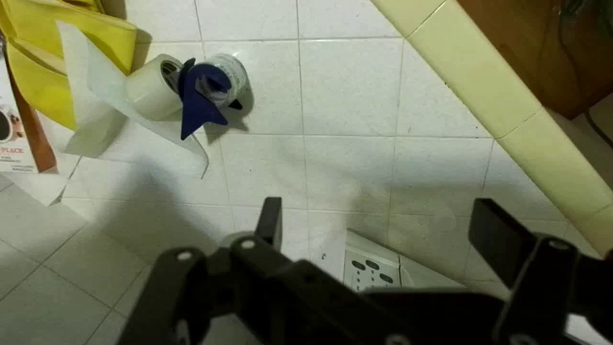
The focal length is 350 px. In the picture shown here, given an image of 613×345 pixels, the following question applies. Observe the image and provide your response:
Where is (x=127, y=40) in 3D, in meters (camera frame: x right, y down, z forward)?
(-0.192, -0.141, 0.373)

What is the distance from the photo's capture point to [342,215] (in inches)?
18.77

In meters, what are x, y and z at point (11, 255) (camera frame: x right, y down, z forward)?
(-0.380, 0.104, 0.450)

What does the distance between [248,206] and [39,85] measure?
0.28 m

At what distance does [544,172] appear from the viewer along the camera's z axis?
1.322ft

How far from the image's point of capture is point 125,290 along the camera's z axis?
0.53 metres

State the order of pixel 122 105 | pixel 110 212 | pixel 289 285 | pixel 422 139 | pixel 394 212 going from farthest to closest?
1. pixel 110 212
2. pixel 394 212
3. pixel 422 139
4. pixel 122 105
5. pixel 289 285

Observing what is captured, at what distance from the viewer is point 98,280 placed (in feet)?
1.66

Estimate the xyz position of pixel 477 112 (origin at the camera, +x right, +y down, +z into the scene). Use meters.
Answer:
(0.183, -0.067, 0.383)

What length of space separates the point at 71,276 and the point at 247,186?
10.80 inches

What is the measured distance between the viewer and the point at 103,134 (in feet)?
1.41

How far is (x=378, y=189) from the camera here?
44.8 centimetres

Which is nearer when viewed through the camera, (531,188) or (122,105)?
(122,105)

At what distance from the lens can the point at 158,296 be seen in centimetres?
9.0

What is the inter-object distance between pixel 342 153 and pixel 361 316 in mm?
360

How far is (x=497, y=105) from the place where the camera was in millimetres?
375

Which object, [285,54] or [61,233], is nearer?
[285,54]

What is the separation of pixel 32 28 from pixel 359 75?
0.35m

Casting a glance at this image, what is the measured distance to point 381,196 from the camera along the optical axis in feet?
1.49

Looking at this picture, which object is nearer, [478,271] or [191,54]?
[191,54]

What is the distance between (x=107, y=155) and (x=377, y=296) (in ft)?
1.59

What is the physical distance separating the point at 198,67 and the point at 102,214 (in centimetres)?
32.6

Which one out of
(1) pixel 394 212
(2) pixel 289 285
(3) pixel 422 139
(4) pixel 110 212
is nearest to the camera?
(2) pixel 289 285
